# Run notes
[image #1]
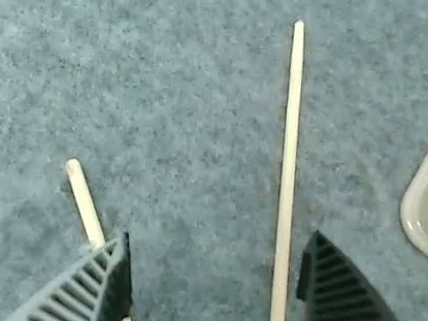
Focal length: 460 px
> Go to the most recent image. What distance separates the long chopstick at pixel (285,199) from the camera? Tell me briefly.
About 0.203 metres from the camera.
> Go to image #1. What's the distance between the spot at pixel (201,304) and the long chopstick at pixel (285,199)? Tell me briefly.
Just about 0.059 metres.
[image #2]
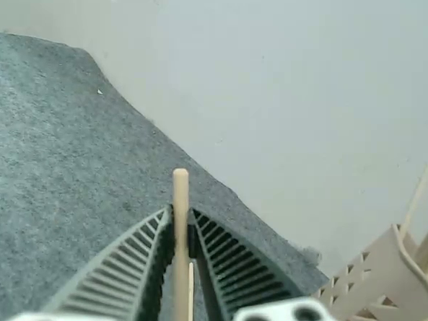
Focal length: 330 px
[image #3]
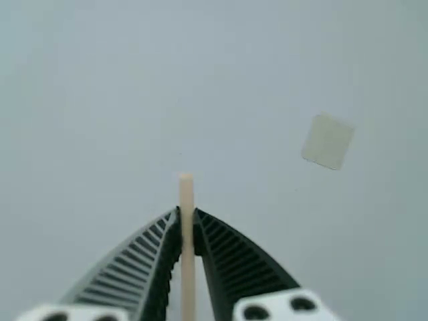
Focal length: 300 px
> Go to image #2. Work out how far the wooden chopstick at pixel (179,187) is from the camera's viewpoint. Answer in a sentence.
It's about 0.129 metres away.
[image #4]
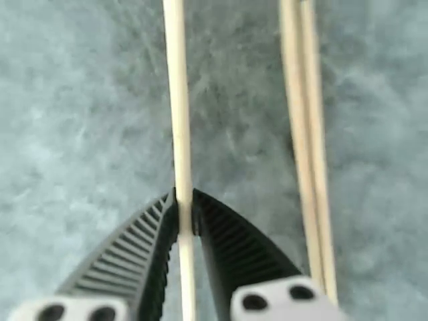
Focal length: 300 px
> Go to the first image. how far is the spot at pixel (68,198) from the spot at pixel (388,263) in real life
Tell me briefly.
~0.141 metres
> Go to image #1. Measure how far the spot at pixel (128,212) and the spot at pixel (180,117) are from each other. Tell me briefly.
0.048 metres
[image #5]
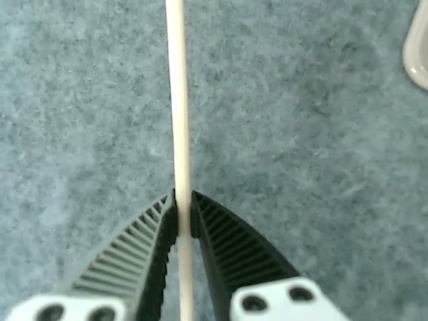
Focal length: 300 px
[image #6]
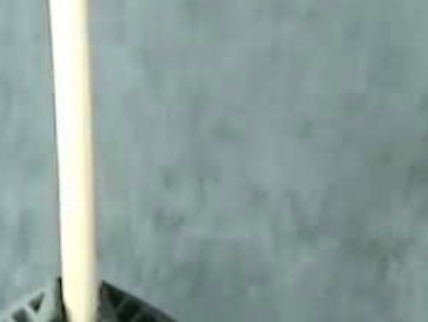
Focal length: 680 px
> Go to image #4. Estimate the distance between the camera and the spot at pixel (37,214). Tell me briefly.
Somewhere near 0.150 metres.
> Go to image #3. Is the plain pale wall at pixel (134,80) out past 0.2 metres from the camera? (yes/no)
Yes
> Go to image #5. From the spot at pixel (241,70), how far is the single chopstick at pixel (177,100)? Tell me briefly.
~0.056 metres
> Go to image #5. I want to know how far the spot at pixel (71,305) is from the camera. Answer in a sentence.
It's roughly 0.069 metres from the lens.
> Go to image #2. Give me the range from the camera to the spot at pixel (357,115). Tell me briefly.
Approximately 0.422 metres.
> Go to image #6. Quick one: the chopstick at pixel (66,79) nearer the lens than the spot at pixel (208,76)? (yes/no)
Yes
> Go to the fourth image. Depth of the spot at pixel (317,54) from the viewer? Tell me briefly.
0.127 metres.
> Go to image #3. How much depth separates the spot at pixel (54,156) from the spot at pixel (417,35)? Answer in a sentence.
The spot at pixel (417,35) is farther by 0.064 metres.
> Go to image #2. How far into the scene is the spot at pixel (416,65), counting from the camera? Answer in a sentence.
The camera is 0.386 metres from the spot at pixel (416,65).
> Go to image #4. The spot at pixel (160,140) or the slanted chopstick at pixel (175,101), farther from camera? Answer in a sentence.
The spot at pixel (160,140) is the more distant one.
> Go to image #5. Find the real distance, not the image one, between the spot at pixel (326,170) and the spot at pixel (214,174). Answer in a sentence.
They're about 0.056 metres apart.
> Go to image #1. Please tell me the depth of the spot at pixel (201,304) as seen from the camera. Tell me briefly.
Close to 0.176 metres.
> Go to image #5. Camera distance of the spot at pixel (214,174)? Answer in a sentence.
I'd say 0.149 metres.
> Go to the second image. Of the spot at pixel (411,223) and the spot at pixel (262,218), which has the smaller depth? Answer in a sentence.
The spot at pixel (411,223) is in front.
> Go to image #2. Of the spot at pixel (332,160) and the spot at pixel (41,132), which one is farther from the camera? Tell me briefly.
the spot at pixel (332,160)
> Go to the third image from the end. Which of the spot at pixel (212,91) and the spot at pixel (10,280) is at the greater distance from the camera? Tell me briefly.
Looks like the spot at pixel (10,280).
